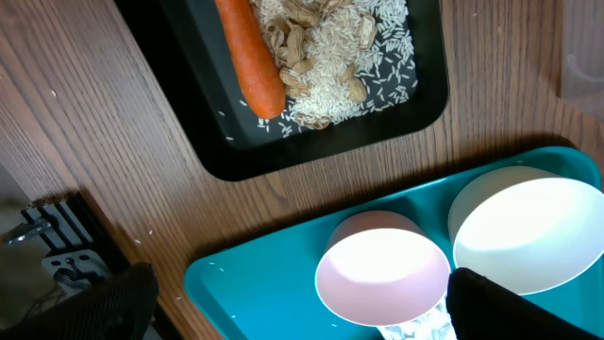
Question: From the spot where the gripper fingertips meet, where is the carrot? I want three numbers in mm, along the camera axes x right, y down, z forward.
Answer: (-31, -104, 120)

